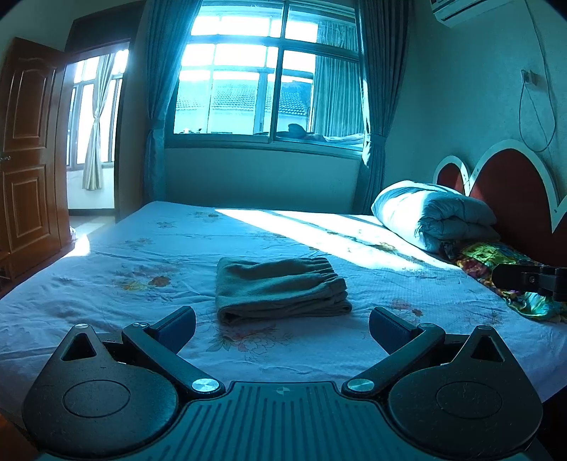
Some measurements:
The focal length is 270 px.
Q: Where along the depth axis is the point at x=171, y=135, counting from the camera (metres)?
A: 1.804 metres.
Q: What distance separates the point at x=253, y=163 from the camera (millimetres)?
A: 1925 millimetres.
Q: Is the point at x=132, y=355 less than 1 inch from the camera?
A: No.
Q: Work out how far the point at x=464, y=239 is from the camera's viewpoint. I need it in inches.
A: 39.8 inches.
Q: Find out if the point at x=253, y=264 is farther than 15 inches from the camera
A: Yes.
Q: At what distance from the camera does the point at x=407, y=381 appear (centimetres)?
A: 5.9 centimetres.
